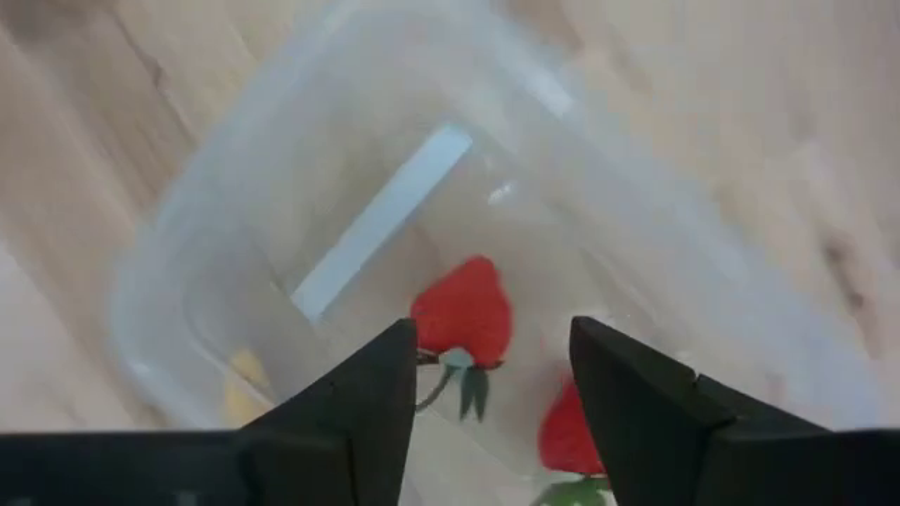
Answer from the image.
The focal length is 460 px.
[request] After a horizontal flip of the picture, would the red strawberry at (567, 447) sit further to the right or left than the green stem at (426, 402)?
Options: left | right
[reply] left
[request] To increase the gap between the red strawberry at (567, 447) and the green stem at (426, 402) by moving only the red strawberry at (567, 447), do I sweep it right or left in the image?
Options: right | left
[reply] right
